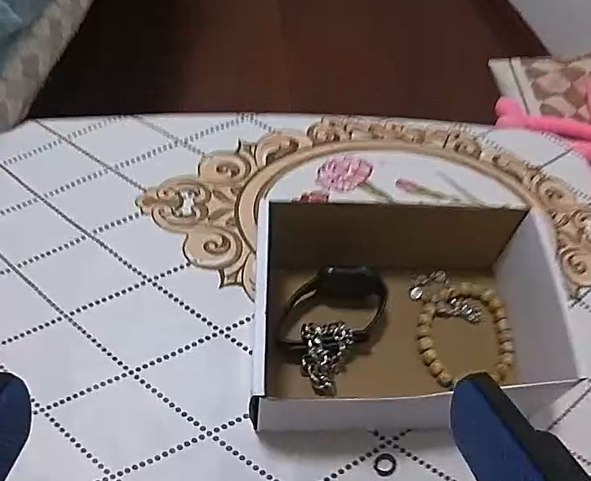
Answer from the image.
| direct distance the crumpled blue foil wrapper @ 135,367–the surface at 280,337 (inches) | not visible |
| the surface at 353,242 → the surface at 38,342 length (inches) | 9 |
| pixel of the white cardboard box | 545,269 |
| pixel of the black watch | 339,299 |
